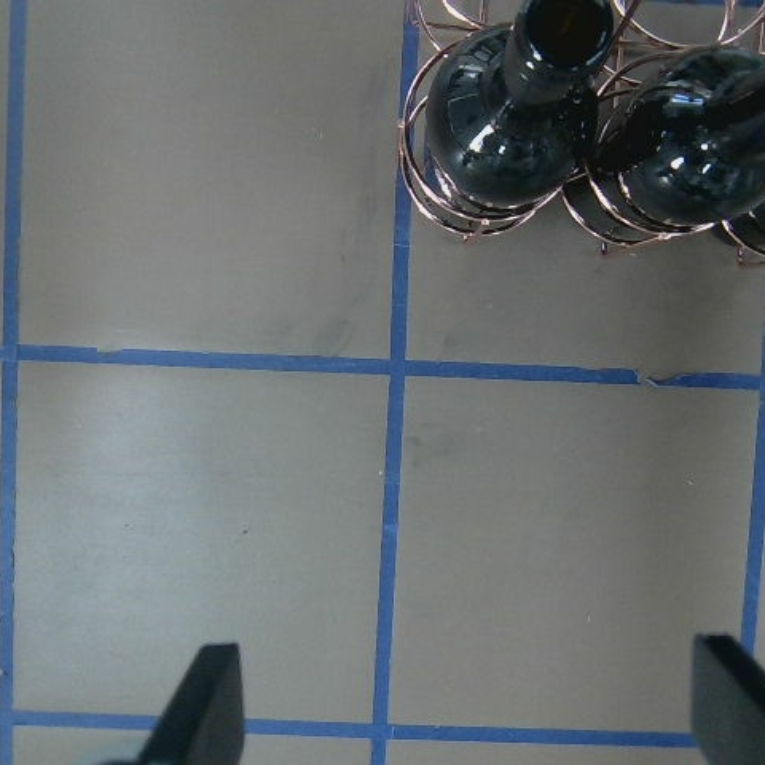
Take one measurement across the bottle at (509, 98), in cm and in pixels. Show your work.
Physical size ≈ 6.8 cm
Edge pixels: (432, 84), (596, 114)
Apparent size = sqrt((596 - 432)^2 + (114 - 84)^2) = 167 px
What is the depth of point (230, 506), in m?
0.472
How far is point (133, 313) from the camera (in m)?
0.463
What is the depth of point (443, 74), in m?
0.301
